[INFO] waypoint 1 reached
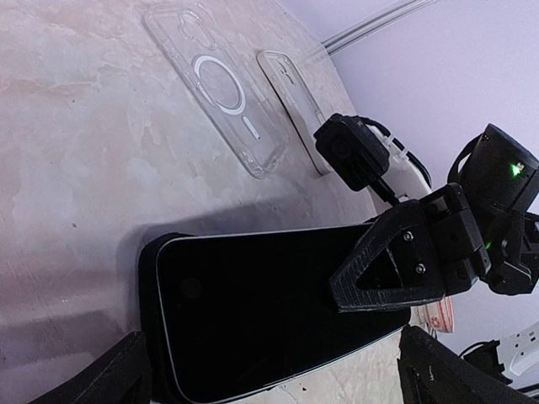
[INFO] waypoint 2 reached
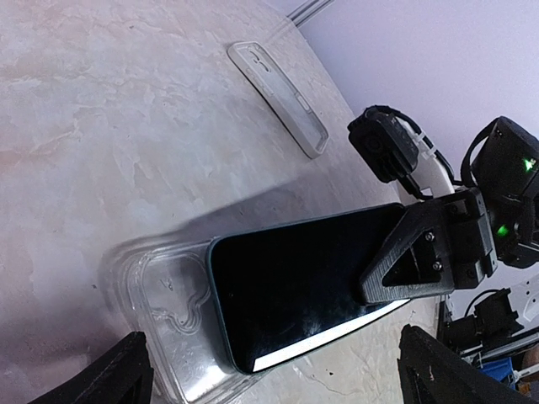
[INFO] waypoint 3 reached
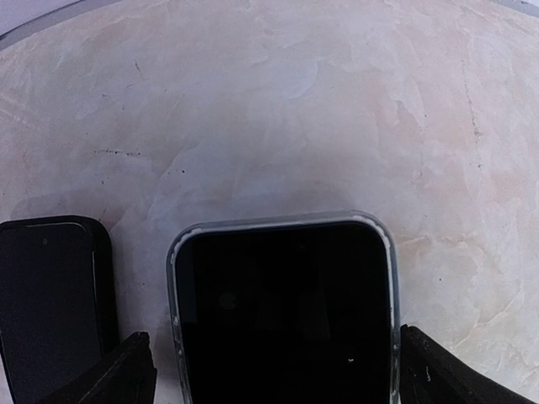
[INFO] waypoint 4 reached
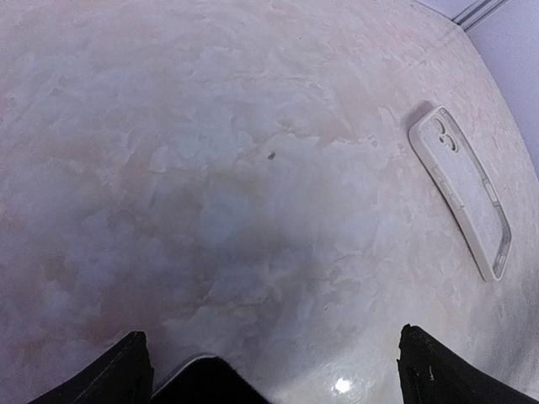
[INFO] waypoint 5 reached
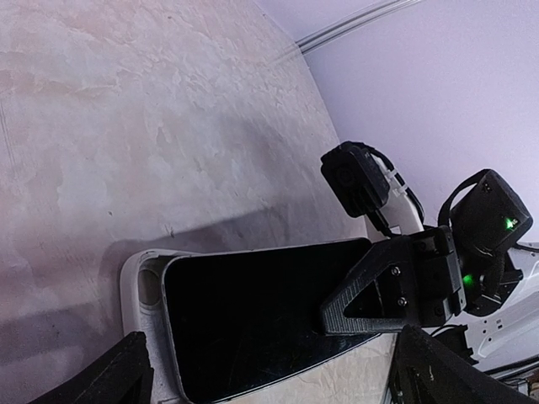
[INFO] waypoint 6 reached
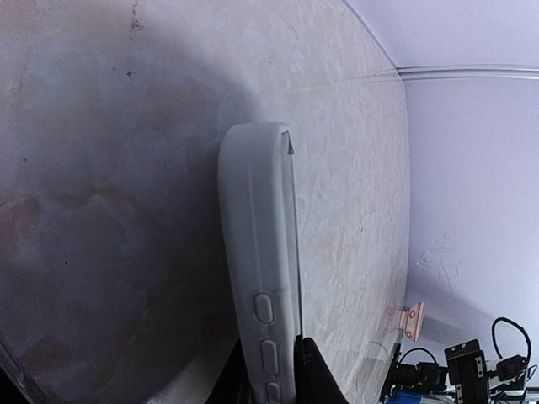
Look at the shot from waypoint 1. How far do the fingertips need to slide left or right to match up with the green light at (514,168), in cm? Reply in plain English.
Best guess: 16.7 cm to the right.
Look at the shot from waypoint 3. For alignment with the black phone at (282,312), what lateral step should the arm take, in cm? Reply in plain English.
0.3 cm to the right.
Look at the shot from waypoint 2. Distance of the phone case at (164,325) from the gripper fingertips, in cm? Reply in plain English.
5.3 cm, roughly.
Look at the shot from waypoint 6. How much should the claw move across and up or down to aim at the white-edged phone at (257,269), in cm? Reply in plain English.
You'd go 0.4 cm to the left and 4.9 cm up.
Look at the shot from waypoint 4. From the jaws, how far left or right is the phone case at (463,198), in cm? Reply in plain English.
Maybe 15.6 cm to the right.
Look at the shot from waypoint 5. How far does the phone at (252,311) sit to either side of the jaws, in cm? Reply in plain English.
Probably 1.0 cm to the left.
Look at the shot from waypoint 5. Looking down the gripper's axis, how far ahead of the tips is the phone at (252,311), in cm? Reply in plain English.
About 3.5 cm.
